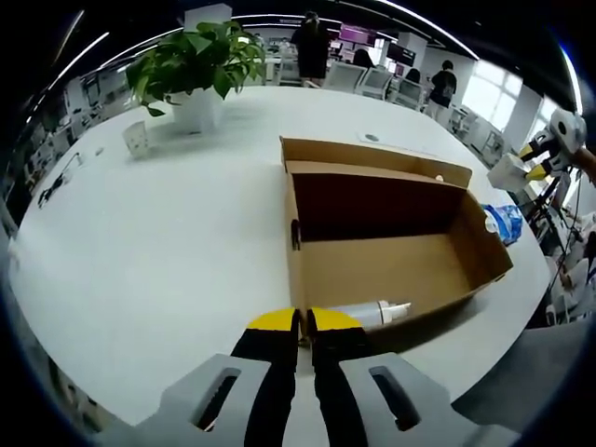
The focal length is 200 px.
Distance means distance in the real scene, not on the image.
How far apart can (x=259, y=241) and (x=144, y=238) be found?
18.0 cm

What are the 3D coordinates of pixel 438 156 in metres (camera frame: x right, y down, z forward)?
(0.433, -0.210, 0.509)

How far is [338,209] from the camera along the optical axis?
0.237m

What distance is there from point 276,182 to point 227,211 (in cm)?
9.6

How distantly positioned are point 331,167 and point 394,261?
7.44 inches

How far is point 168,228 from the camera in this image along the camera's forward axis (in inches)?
9.25

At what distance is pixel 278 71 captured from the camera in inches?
90.57

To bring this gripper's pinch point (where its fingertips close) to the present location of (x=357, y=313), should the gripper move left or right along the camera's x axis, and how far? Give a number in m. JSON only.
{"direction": "right", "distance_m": 0.052}

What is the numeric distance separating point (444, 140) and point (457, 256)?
70.6cm

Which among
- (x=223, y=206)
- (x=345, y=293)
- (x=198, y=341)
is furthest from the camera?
(x=223, y=206)

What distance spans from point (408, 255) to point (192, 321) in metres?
0.288

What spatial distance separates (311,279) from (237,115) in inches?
21.05

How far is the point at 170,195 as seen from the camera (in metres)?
0.277

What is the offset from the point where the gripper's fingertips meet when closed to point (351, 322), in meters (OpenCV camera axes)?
(0.026, 0.001, -0.035)

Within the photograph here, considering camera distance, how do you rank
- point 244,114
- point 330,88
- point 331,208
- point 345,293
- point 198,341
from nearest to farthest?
point 198,341, point 345,293, point 331,208, point 244,114, point 330,88

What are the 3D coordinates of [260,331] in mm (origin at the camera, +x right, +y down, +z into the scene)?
(-21, 52, 81)

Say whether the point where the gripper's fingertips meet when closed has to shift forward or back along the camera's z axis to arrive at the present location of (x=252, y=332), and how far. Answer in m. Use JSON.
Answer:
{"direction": "back", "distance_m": 0.045}

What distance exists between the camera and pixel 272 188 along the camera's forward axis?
308 mm

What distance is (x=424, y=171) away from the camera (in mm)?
349

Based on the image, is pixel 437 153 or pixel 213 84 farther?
pixel 437 153

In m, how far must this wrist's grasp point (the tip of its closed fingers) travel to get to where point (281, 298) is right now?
0.085

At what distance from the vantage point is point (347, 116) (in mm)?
588

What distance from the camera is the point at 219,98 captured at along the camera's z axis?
39.9 centimetres

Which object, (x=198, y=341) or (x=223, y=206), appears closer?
(x=198, y=341)

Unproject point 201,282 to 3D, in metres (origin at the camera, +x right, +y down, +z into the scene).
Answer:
(-0.119, 0.070, 0.196)

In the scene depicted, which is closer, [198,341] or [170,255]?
[198,341]

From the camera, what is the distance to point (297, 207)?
225mm
